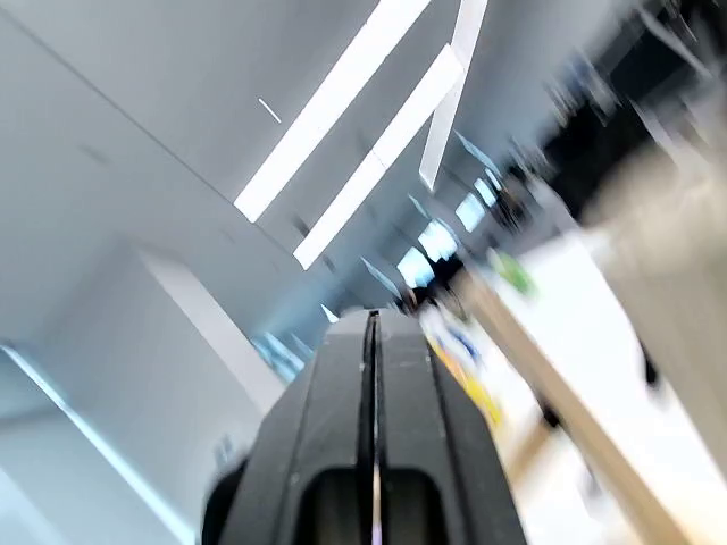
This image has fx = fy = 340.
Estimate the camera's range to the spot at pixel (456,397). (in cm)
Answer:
6.7
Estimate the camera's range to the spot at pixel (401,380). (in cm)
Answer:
6.7
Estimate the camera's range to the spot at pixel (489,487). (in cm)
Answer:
5.4
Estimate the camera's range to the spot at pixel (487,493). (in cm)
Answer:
5.3
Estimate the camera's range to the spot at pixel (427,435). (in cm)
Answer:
6.0
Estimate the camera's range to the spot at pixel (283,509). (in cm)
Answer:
5.2
